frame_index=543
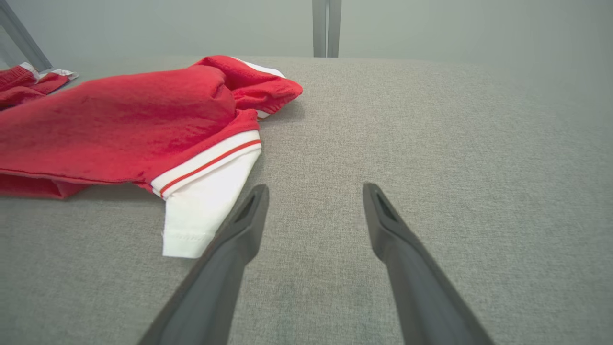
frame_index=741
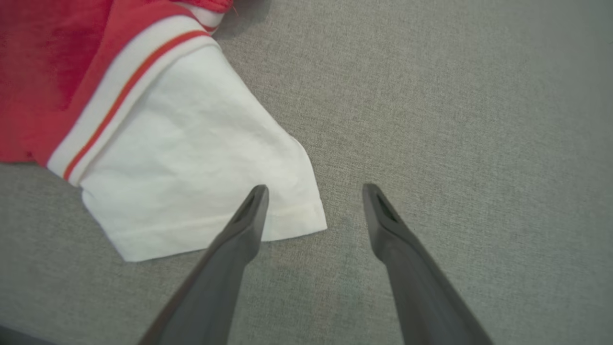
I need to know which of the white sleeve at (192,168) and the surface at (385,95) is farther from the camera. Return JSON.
{"estimate": "surface at (385,95)"}
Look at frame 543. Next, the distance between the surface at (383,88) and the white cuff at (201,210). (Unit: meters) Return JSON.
{"estimate_m": 0.271}
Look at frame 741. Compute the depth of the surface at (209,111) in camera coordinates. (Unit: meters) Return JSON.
{"estimate_m": 0.115}
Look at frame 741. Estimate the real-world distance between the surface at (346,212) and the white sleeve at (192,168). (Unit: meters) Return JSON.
{"estimate_m": 0.092}
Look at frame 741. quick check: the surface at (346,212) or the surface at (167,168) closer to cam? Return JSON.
{"estimate": "surface at (167,168)"}
